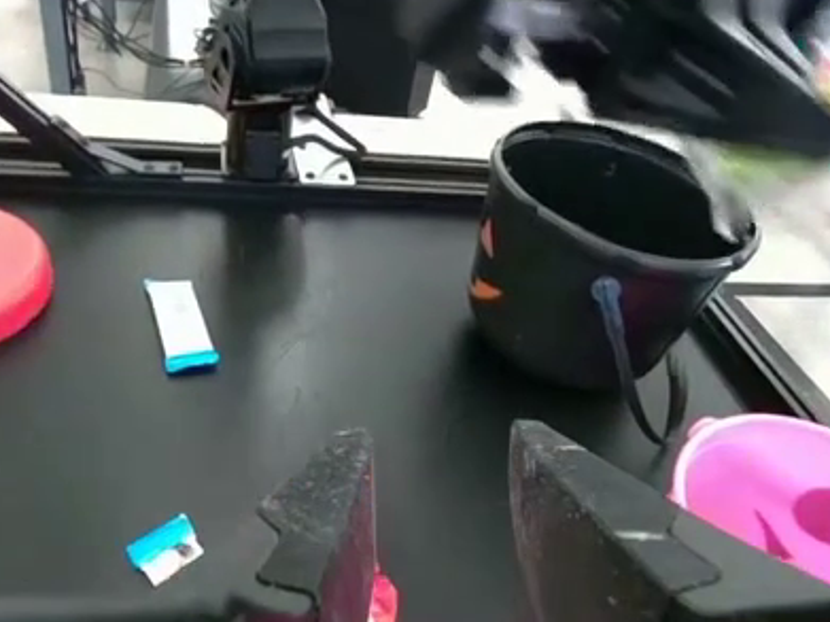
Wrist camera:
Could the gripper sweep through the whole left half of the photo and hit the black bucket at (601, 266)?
no
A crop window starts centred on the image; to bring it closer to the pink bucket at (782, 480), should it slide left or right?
right
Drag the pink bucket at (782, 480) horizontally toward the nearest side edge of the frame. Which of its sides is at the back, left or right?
left
